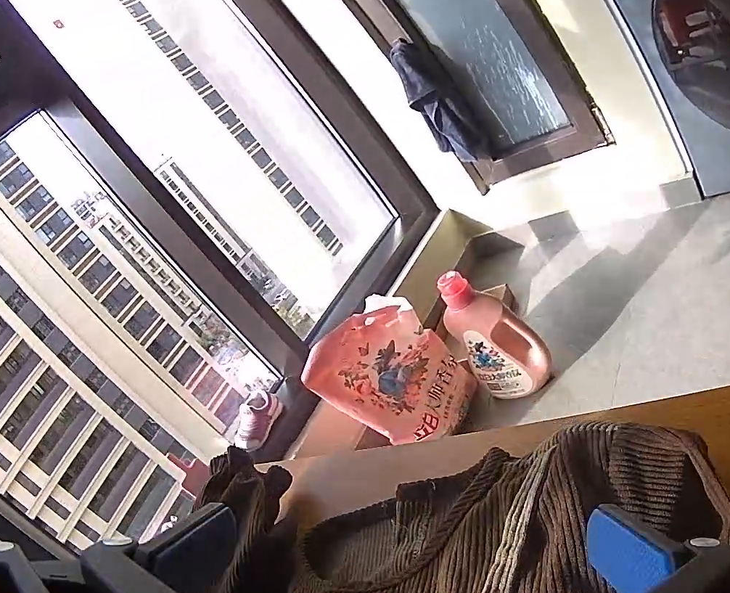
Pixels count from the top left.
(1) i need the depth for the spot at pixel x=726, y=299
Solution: About 927 mm.
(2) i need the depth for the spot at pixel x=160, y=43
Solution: About 1237 mm.
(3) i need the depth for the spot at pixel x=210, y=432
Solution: About 1114 mm.
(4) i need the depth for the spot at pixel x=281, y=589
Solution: About 297 mm.
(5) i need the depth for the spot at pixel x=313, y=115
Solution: About 1558 mm.
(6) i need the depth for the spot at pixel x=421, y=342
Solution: About 1068 mm.
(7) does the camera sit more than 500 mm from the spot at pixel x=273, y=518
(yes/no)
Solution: No.
